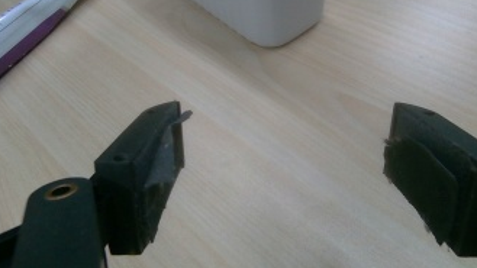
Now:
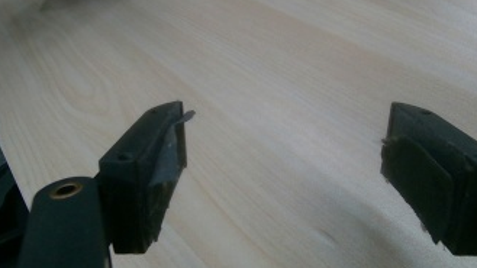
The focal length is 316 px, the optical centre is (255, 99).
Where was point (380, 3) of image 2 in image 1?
[288, 106]
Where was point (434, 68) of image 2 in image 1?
[329, 188]
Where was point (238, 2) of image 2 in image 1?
[149, 87]
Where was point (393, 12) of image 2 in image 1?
[299, 118]
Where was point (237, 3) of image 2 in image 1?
[147, 88]
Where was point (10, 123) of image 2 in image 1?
out of view
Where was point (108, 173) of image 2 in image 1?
on the gripper
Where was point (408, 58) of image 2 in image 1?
[306, 174]
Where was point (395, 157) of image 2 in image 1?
on the gripper
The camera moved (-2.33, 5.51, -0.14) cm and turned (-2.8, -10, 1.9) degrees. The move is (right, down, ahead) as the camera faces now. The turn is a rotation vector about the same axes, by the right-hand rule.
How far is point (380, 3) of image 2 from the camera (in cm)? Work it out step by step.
In image 1: (288, 106)
Lens distortion: small
Without the rotation = (288, 106) rotated by (2.8, 10, -1.9) degrees = (345, 88)
Parallax in y = 88 − 3 = 85 px
Pixels from centre = 88 − 99 = -11 px
Depth = (focal length × move down − pixels from centre × move ahead) / parallax = (316 × 5.51 − (-11) × (-0.14)) / 85 = (1741.16 − 1.54) / 85 = 1739.62 / 85 = 20.5 cm
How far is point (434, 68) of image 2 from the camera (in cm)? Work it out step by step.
In image 1: (329, 188)
Lens distortion: small
Without the rotation = (329, 188) rotated by (2.8, 10, -1.9) degrees = (392, 173)
Parallax in y = 173 − 68 = 105 px
Pixels from centre = 173 − 99 = 74 px
Depth = (focal length × move down − pixels from centre × move ahead) / parallax = (316 × 5.51 − 74 × (-0.14)) / 105 = (1741.16 − (-10.36)) / 105 = 1751.52 / 105 = 16.7 cm
